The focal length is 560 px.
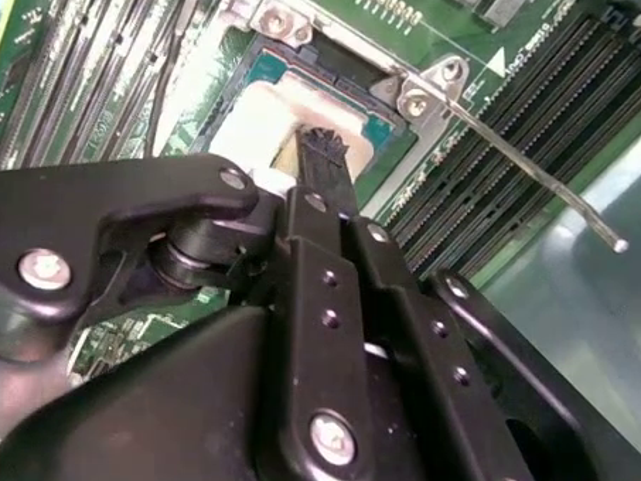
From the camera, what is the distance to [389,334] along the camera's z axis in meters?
0.101

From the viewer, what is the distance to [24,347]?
6.5 cm

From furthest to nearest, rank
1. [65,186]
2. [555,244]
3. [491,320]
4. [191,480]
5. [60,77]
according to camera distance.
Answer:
[555,244] → [60,77] → [491,320] → [65,186] → [191,480]

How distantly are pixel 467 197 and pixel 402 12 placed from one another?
6.3 centimetres

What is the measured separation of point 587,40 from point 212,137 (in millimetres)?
109

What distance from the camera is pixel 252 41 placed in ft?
0.490

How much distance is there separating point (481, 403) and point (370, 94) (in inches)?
3.98

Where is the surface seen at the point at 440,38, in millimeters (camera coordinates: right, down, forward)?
(33, -56, 156)

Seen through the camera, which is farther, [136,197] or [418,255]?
[418,255]

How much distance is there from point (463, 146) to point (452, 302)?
2.90 inches

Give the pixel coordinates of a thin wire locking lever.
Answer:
(548, 181)

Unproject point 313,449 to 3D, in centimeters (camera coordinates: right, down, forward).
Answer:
(-0.1, 2.2, 6.2)

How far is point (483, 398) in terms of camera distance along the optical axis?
0.285ft

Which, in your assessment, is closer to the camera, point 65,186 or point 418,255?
point 65,186

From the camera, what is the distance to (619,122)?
0.170 m

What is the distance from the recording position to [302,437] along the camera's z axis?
0.063 metres

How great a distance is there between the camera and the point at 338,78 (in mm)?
157

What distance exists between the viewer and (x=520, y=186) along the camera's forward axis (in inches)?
7.25
